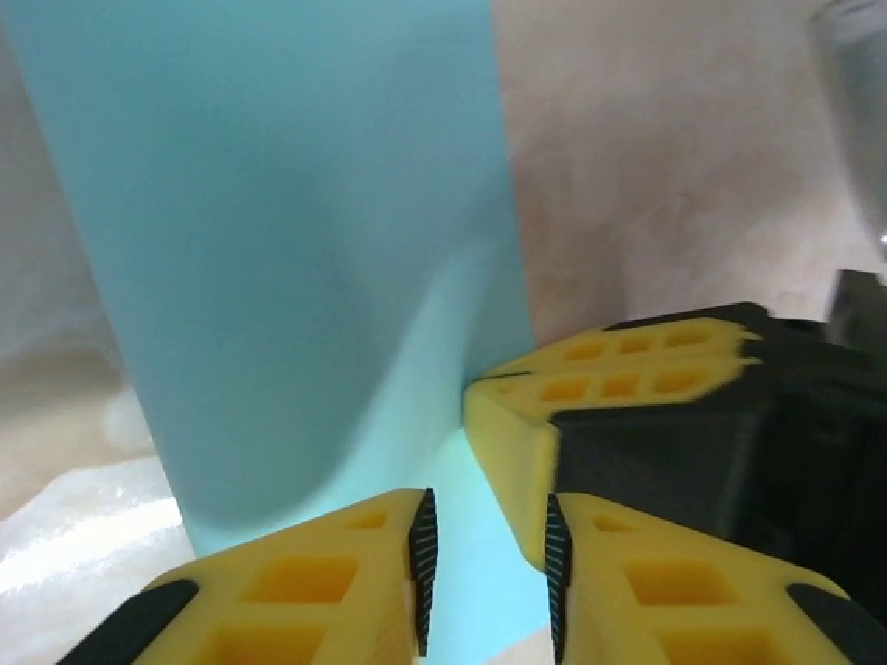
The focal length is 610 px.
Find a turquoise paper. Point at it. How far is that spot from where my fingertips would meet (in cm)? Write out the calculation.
Where the fingertips would meet: at (492, 520), depth: about 9.4 cm
Turquoise paper: at (267, 98), depth: about 11.2 cm
Forward = object depth - fingertip depth = 11.2 - 9.4 = 1.8 cm
Right of the fingertips: about -4.1 cm
Down from the fingertips: about -7.1 cm
Distance = sqrt(forward^2 + right^2 + down^2) = sqrt(1.8^2 + (-4.1)^2 + (-7.1)^2) = 8.4 cm
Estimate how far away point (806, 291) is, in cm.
21.7
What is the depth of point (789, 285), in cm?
21.1
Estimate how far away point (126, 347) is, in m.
0.11
